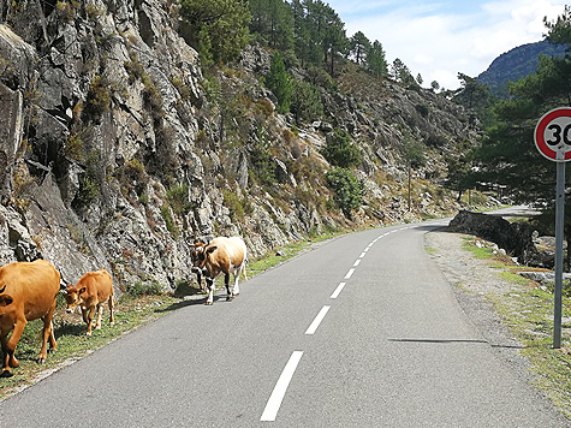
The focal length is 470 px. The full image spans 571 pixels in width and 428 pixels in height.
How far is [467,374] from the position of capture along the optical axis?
628 cm

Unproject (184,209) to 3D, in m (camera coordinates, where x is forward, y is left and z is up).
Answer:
(18.73, 4.08, 0.18)

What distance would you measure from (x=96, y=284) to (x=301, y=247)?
2159 cm

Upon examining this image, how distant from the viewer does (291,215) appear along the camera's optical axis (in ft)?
122

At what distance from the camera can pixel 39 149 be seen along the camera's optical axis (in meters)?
12.2

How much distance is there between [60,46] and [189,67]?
41.5ft

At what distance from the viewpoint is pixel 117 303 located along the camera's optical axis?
11681 millimetres

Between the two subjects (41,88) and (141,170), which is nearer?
(41,88)

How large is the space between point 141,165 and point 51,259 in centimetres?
716

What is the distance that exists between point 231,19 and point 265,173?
1231cm

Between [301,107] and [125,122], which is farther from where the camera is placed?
[301,107]

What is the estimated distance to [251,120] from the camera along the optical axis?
41800 mm

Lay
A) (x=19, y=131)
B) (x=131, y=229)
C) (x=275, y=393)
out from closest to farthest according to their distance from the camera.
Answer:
(x=275, y=393)
(x=19, y=131)
(x=131, y=229)

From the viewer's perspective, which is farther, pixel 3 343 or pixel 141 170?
pixel 141 170

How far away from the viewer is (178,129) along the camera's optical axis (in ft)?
67.2

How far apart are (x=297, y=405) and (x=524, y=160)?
32467 millimetres

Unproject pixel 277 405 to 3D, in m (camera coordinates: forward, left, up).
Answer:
(5.21, 0.10, -2.08)

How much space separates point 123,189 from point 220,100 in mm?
19120

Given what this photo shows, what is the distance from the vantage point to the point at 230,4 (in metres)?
35.3

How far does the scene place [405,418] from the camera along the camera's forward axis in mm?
4879

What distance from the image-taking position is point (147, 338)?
840 centimetres

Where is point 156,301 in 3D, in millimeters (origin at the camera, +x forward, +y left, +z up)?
(12642, 3487, -2342)

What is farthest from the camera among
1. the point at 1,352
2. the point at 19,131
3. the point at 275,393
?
the point at 19,131
